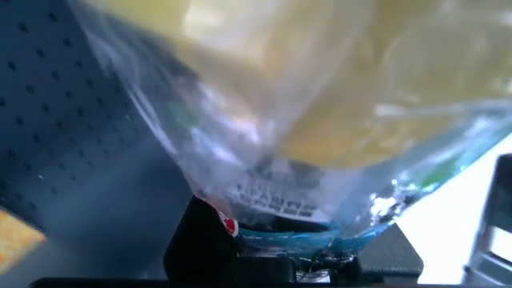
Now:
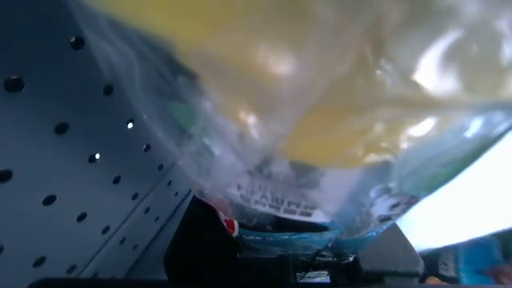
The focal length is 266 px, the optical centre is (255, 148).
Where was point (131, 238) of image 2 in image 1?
[119, 131]
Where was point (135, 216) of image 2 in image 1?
[123, 118]
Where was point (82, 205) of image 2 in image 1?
[100, 94]
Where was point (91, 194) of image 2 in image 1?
[105, 90]
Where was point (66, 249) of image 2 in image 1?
[90, 113]
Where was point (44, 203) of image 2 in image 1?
[87, 84]
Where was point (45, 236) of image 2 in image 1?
[84, 100]
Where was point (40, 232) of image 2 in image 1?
[83, 97]
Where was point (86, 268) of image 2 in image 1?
[95, 132]
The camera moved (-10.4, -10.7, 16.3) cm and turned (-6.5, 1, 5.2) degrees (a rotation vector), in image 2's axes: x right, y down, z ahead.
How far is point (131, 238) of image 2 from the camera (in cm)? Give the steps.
In image 1: (119, 131)
Lens distortion: small
Corrected for the turn = (119, 131) rotated by (6.5, -1, -5.2) degrees = (109, 113)
Disparity in y = 113 - 238 = -125 px
Pixels from centre = 113 - 148 = -35 px
Depth = (focal length * move down - pixels from centre * move ahead) / disparity = (266 * (-10.7) - (-35) * 16.3) / (-125) = (-2846.2 - (-570.5)) / (-125) = -2275.7 / (-125) = 18.2 cm
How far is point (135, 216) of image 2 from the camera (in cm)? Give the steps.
In image 1: (123, 118)
Lens distortion: small
Corrected for the turn = (123, 118) rotated by (6.5, -1, -5.2) degrees = (111, 99)
Disparity in y = 99 - 216 = -117 px
Pixels from centre = 99 - 148 = -49 px
Depth = (focal length * move down - pixels from centre * move ahead) / disparity = (266 * (-10.7) - (-49) * 16.3) / (-117) = (-2846.2 - (-798.7)) / (-117) = -2047.5 / (-117) = 17.5 cm
